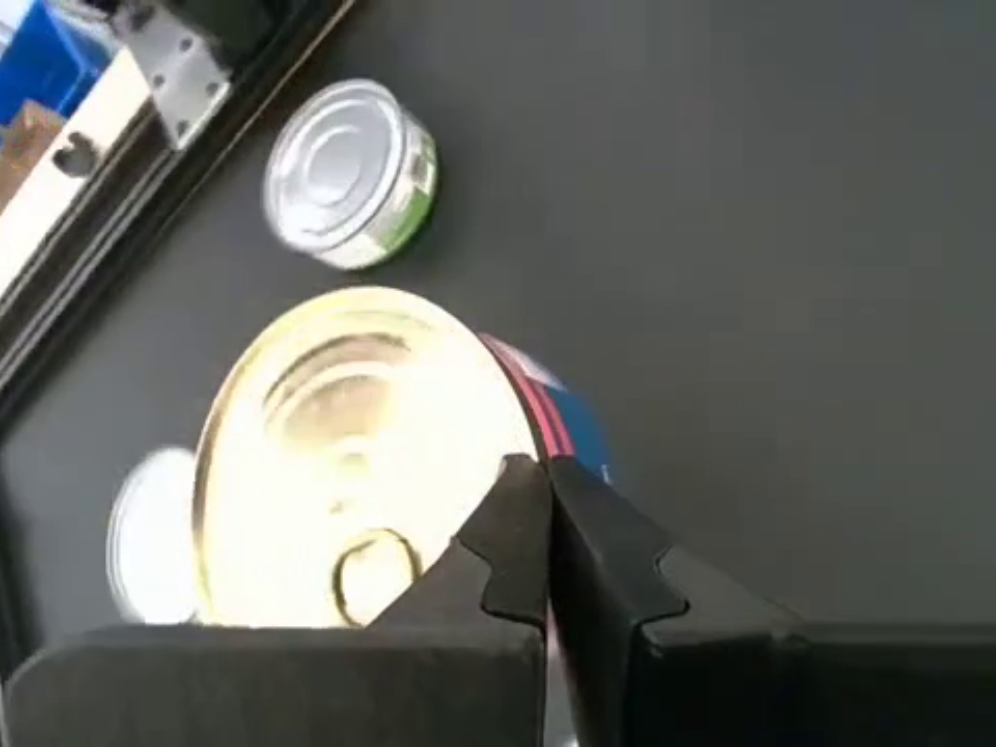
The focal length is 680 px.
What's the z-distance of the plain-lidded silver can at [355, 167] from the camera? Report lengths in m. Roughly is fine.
0.31 m
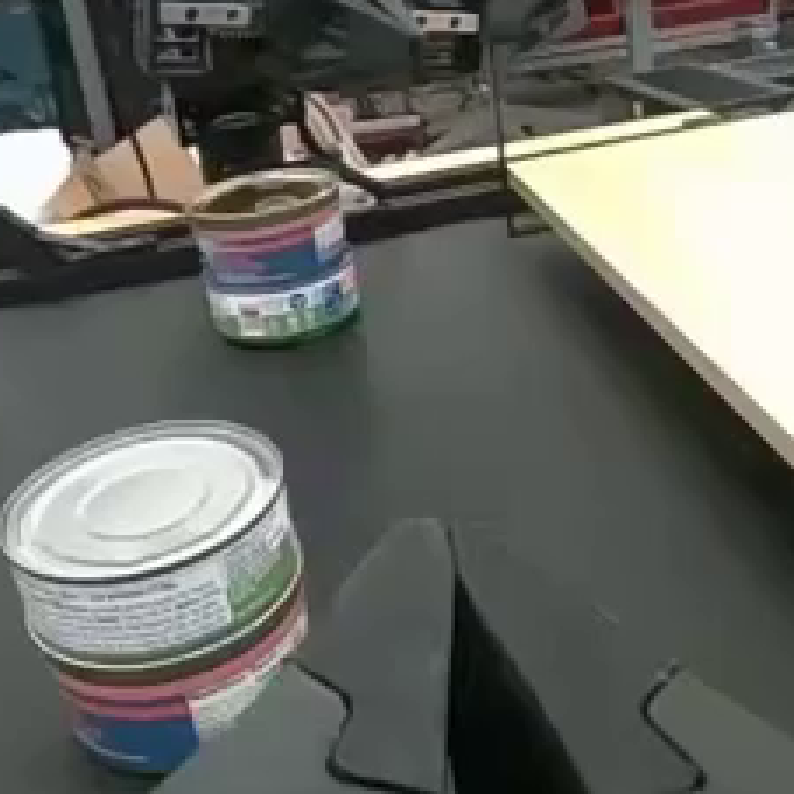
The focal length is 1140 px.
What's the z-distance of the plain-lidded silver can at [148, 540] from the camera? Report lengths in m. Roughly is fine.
0.31 m
